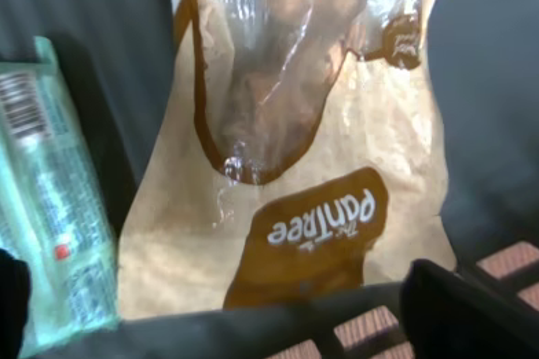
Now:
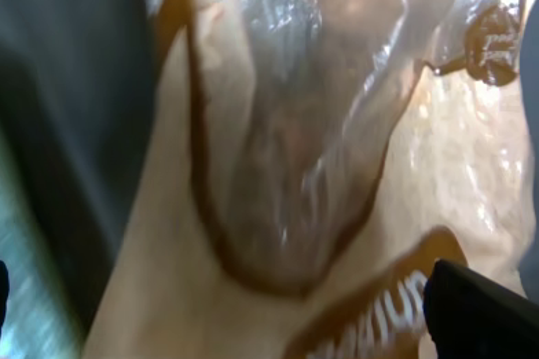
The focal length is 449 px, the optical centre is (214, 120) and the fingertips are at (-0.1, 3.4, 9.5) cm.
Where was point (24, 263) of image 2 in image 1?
[82, 178]
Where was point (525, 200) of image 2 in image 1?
[437, 156]
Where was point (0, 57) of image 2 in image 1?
[69, 44]
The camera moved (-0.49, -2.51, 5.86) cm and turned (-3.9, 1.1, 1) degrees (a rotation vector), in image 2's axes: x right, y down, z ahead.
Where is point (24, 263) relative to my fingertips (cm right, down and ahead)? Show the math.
Same point in image 1: (82, 178)
Lens distortion: small
Corrected for the turn = (82, 178) rotated by (3.9, -1.1, -1) degrees = (74, 150)
Parallax in y = 150 - 263 = -113 px
Pixels from centre = 150 - 120 = 30 px
Depth = (focal length * move down - pixels from centre * move ahead) / parallax = (449 * (-2.51) - 30 * 5.86) / (-113) = (-1126.99 - 175.8) / (-113) = -1302.79 / (-113) = 11.5 cm
Right of the camera = (x - centre x) * depth / focal length = (24 - 214) * 11.5 / 449 = -4.9 cm
Down from the camera = (y - centre y) * depth / focal length = (263 - 120) * 11.5 / 449 = 3.7 cm
Offset = (right, down, depth) - fingertips = (-4.9, 3.7, 11.5) - (-0.1, 3.4, 9.5) = (-4.8, 0.3, 2.0) cm
Between the fingers? no
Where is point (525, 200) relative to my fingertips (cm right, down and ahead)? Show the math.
Same point in image 1: (437, 156)
Lens distortion: small
Corrected for the turn = (437, 156) rotated by (3.9, -1.1, -1) degrees = (426, 121)
Parallax in x = 426 - 525 = -99 px
Pixels from centre = 426 - 214 = 212 px
Depth = (focal length * move right - pixels from centre * move ahead) / parallax = (449 * (-0.49) - 212 * 5.86) / (-99) = (-220.01 - 1242.32) / (-99) = -1462.33 / (-99) = 14.8 cm
Right of the camera ≈ 10.5 cm
Down from the camera ≈ 2.7 cm
Offset = (right, down, depth) - fingertips = (10.5, 2.7, 14.8) - (-0.1, 3.4, 9.5) = (10.6, -0.7, 5.3) cm
Between the fingers? no
